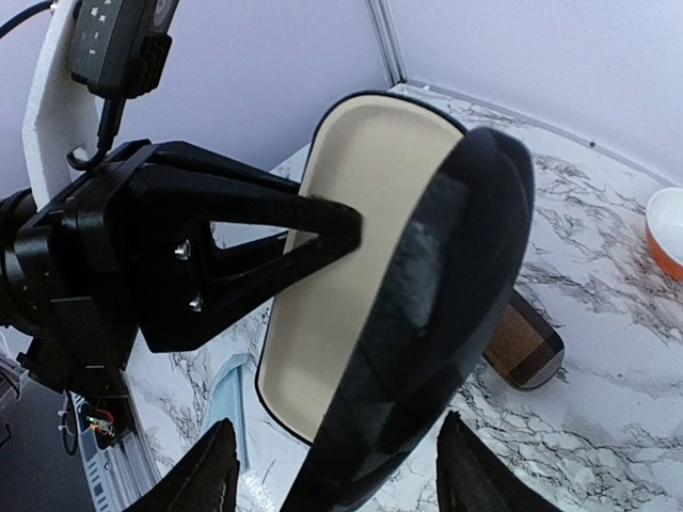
depth of the point at (603, 127) ... 42.1 cm
the point at (110, 84) vs the point at (194, 43) farther ... the point at (194, 43)
depth offset the point at (524, 290) relative to the point at (174, 225) ... 24.0 cm
lens-to-point at (14, 308) distance ... 10.3 cm
viewer distance to the point at (271, 197) ... 12.0 cm
